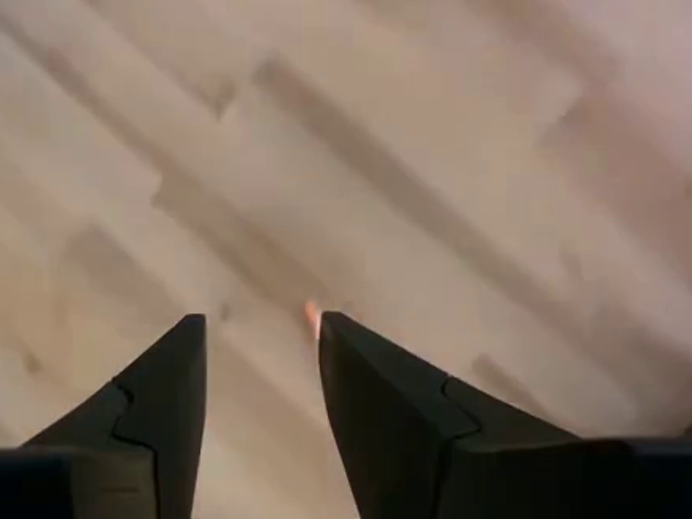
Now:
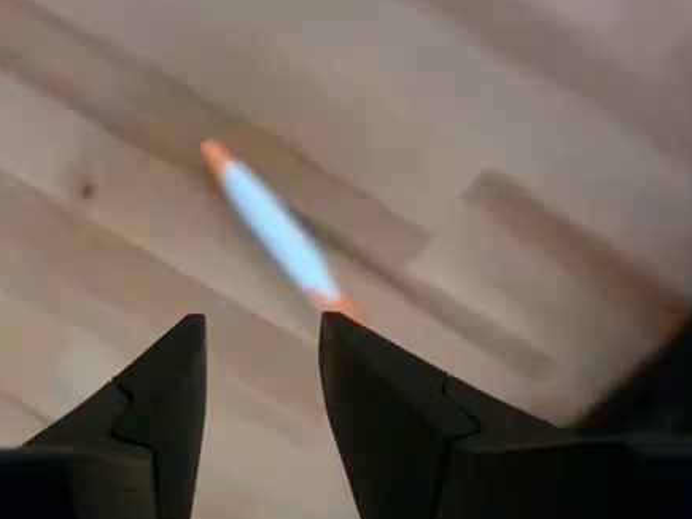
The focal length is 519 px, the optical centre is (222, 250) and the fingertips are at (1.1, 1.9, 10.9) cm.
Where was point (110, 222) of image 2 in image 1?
[235, 340]
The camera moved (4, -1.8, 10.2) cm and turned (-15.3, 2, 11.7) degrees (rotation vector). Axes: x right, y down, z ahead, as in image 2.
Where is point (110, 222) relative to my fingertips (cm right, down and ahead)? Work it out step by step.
In image 1: (235, 340)
Lens distortion: small
Corrected for the turn = (235, 340) rotated by (15.3, -2, -11.7) degrees = (221, 199)
Disparity in x = 221 - 110 = 111 px
Pixels from centre = 221 - 222 = -1 px
Depth = (focal length * move right - pixels from centre * move ahead) / disparity = (519 * 4 - (-1) * 10.2) / 111 = (2076 - (-10.2)) / 111 = 2086.2 / 111 = 18.8 cm
Right of the camera = (x - centre x) * depth / focal length = (110 - 222) * 18.8 / 519 = -4.1 cm
Down from the camera = (y - centre y) * depth / focal length = (222 - 250) * 18.8 / 519 = -1.0 cm
From the fingertips = (right, down, depth) - fingertips = (-4.1, -1.0, 18.8) - (1.1, 1.9, 10.9) = (-5.2, -2.9, 7.9) cm
Would the fingertips close on that exact spot? no
